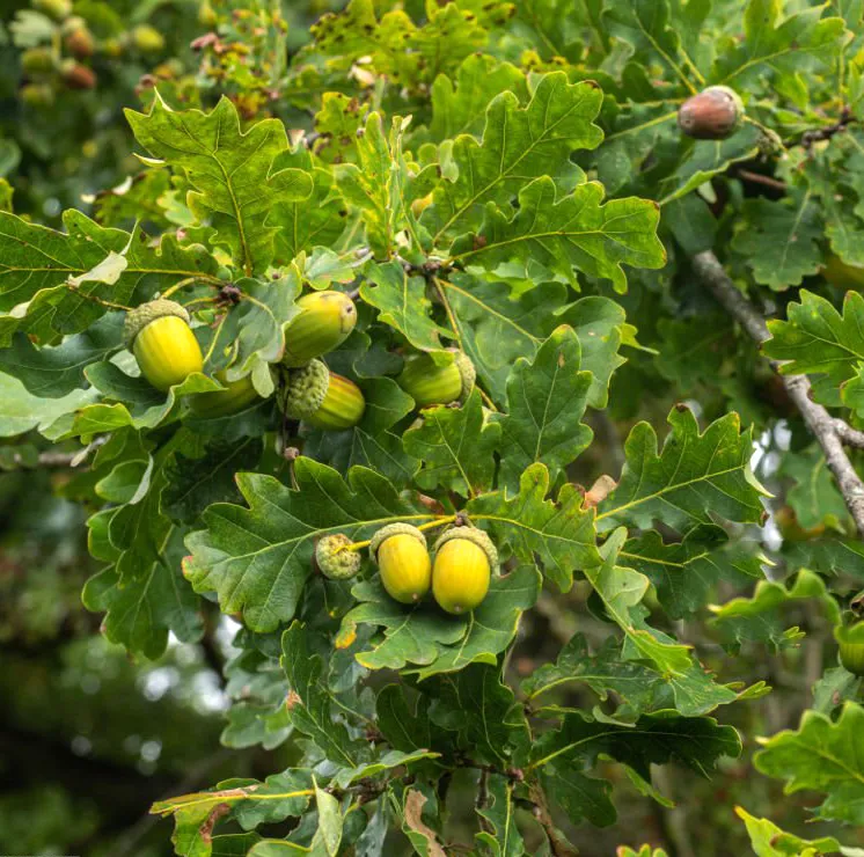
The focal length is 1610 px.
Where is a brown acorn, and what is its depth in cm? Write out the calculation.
Pixel: (711, 114)
Edge pixels: (678, 124), (742, 104)
Apparent span = √((742 − 678)² + (124 − 104)²) = 67 px
Actual span ≈ 2.3 cm
Depth = focal length × actual span / apparent span = 1610 × 2.3 / 67 = 55.3 cm
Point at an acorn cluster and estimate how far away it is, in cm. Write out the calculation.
Pixel: (417, 564)
Edge pixels: (315, 552), (498, 571)
Apparent span = √((498 − 315)² + (571 − 552)²) = 184 px
Actual span ≈ 5.0 cm
Depth = focal length × actual span / apparent span = 1610 × 5.0 / 184 = 43.8 cm
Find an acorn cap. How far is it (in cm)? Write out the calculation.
Pixel: (149, 316)
Edge pixels: (123, 329), (180, 305)
Apparent span = √((180 − 123)² + (329 − 305)²) = 62 px
Actual span ≈ 1.7 cm
Depth = focal length × actual span / apparent span = 1610 × 1.7 / 62 = 44.1 cm
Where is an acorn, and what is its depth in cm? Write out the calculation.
Pixel: (162, 343)
Edge pixels: (144, 304), (181, 381)
Apparent span = √((181 − 144)² + (381 − 304)²) = 85 px
Actual span ≈ 2.3 cm
Depth = focal length × actual span / apparent span = 1610 × 2.3 / 85 = 43.6 cm
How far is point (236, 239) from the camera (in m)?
0.469
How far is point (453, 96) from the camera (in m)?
0.575
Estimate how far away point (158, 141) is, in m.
0.442
